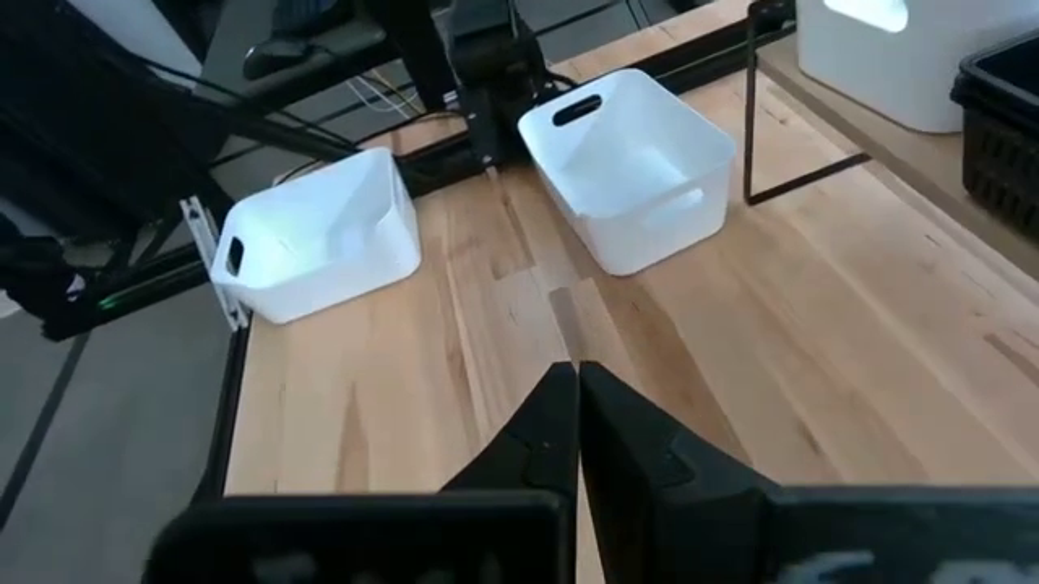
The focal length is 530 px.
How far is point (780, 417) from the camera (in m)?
0.358
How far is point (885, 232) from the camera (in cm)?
42.7
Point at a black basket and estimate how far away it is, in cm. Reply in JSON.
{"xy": [997, 81], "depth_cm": 21.0}
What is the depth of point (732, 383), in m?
0.383
